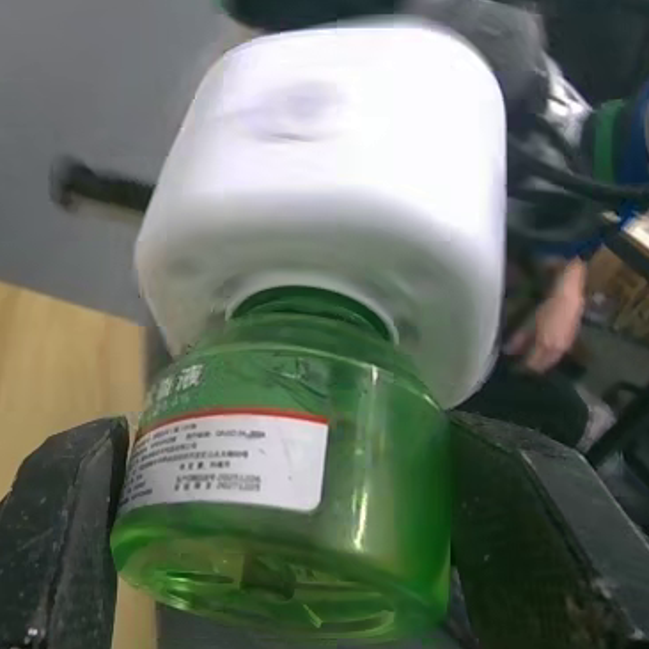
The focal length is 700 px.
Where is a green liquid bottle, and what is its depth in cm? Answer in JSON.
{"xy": [284, 511], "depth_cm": 7.3}
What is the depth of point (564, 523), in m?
0.065
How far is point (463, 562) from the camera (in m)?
0.084
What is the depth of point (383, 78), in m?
0.105
